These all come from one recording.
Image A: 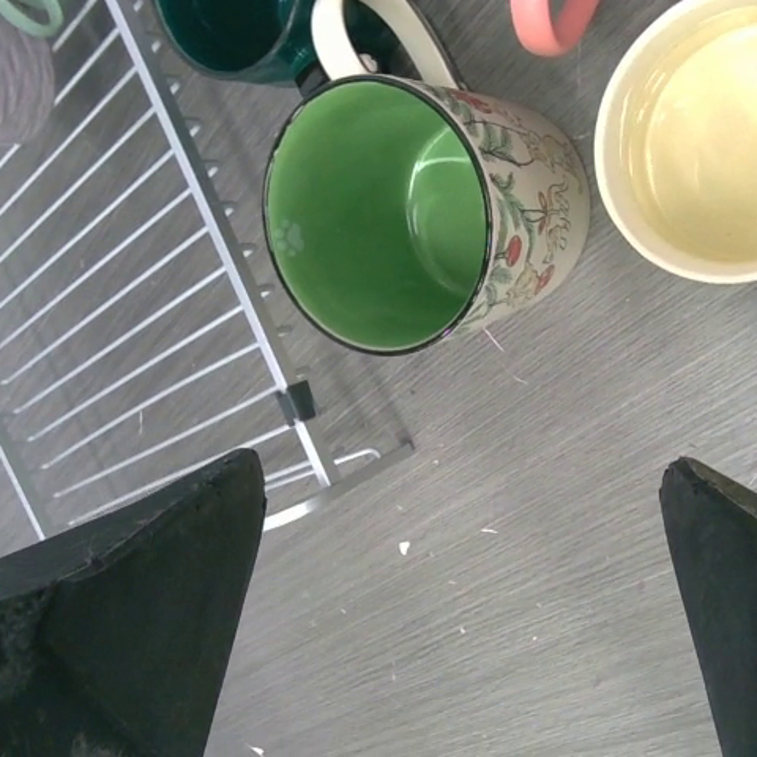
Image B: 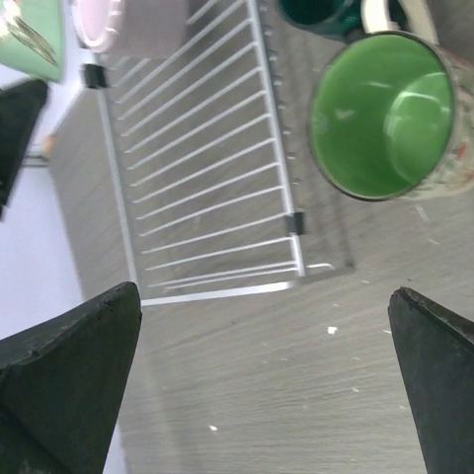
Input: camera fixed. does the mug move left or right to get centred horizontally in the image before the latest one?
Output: left
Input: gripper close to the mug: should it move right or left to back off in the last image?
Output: right
